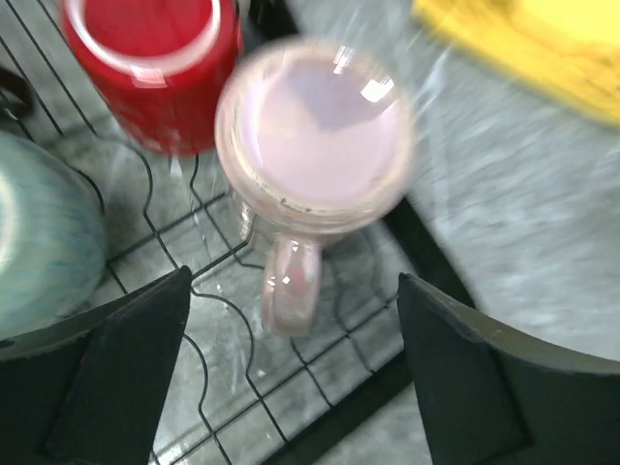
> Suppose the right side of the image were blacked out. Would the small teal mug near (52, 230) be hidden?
no
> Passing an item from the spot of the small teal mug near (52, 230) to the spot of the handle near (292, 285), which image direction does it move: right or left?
right
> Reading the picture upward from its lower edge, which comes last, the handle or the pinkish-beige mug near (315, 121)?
the pinkish-beige mug
